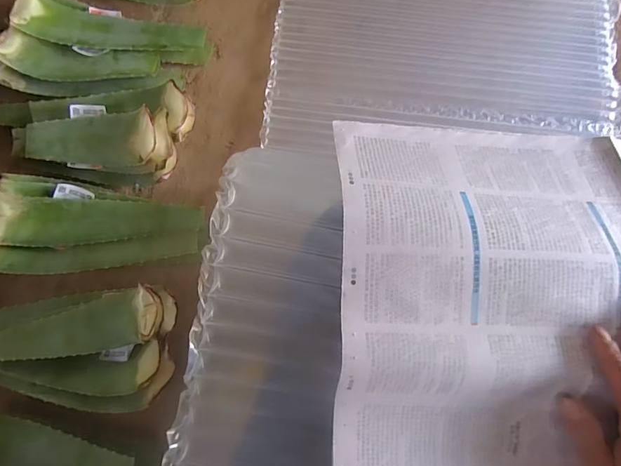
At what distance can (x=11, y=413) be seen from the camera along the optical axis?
2.381 feet

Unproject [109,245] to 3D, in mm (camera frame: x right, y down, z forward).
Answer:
(-398, 23, 765)

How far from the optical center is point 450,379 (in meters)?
0.324

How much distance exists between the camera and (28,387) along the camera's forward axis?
0.734 m

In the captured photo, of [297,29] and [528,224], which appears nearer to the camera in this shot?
[528,224]

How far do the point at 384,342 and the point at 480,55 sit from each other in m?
0.893

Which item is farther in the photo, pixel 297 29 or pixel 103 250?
pixel 297 29

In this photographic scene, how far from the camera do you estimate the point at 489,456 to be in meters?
0.348

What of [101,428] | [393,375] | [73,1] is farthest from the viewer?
[73,1]

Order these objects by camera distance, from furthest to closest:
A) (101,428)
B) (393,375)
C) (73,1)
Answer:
(73,1)
(101,428)
(393,375)

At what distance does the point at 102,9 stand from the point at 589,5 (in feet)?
3.731

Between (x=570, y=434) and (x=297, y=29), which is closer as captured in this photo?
(x=570, y=434)

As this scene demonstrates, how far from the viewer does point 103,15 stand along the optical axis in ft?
2.789

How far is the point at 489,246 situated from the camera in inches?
13.12

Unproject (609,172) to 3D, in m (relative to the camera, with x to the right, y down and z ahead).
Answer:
(0.278, -0.058, 0.399)

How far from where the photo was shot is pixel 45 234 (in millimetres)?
737

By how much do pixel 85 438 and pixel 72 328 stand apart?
0.199 meters

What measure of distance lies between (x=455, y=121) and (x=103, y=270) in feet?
2.620

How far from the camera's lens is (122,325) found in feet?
2.544

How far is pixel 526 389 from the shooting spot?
0.335m

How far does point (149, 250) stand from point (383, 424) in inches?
23.75

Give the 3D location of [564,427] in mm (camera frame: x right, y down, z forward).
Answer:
(204, 157, 351)

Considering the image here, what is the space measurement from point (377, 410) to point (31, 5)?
101.8 centimetres
